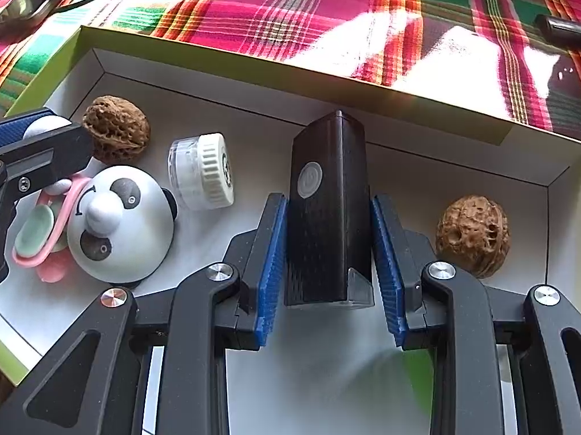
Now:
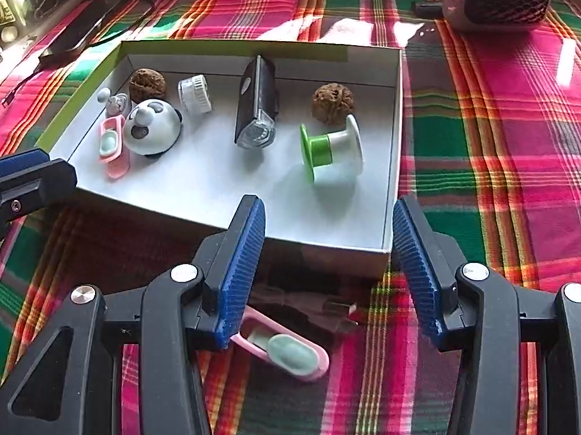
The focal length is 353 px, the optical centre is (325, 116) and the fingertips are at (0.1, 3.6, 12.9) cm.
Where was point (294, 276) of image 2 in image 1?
out of view
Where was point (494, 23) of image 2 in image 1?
out of view
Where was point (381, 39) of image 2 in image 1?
[513, 77]
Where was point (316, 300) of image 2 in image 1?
out of view
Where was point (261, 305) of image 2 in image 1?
out of view
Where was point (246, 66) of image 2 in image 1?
[310, 122]
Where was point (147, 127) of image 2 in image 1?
[109, 240]
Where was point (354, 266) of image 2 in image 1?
out of view
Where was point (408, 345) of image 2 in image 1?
out of view
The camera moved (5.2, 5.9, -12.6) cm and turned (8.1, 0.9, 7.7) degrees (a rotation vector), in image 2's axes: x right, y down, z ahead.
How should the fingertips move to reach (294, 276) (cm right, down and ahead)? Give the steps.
Same point in image 1: out of view, so can't triangulate
Estimated depth ≈ 16.3 cm
Right of the camera ≈ -1.6 cm
Down from the camera ≈ 8.0 cm
Offset = (right, down, depth) − fingertips = (-1.6, 8.0, 16.3) − (0.1, 3.6, 12.9) = (-1.7, 4.4, 3.4) cm
Between the fingers? no
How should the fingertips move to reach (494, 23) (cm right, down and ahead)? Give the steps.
Same point in image 1: out of view, so can't triangulate
Estimated depth ≈ 29.2 cm
Right of the camera ≈ 15.7 cm
Down from the camera ≈ -8.6 cm
Offset = (right, down, depth) − fingertips = (15.7, -8.6, 29.2) − (0.1, 3.6, 12.9) = (15.6, -12.2, 16.3) cm
Between the fingers? no
